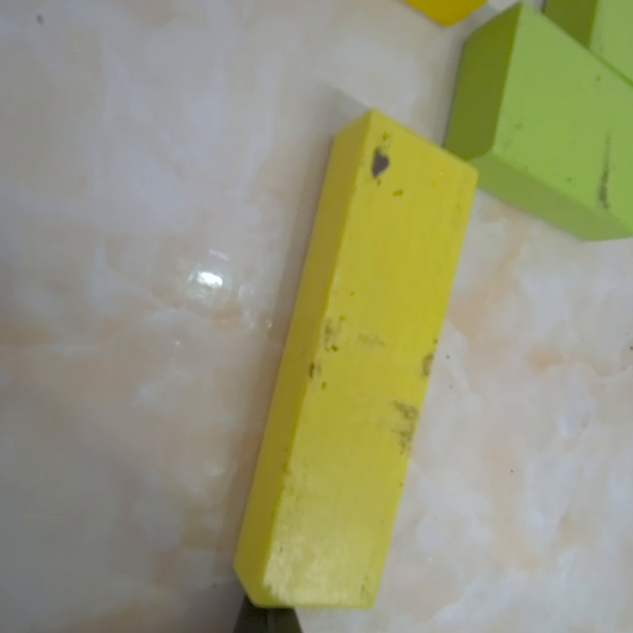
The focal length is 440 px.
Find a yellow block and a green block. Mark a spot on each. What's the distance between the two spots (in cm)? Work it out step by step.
Yellow block: pixel (398, 190), depth ≈ 8.2 cm
Green block: pixel (558, 133), depth ≈ 9.8 cm
Difference in the image plane ≈ 4.5 cm
Depth difference = 9.8 - 8.2 = 1.6 cm
Distance = sqrt(difference in the image plane^2 + depth difference^2) = sqrt(4.5^2 + 1.6^2) = 4.8 cm
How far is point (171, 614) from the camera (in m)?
0.091
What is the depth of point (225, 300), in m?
0.087
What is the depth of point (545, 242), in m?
0.122
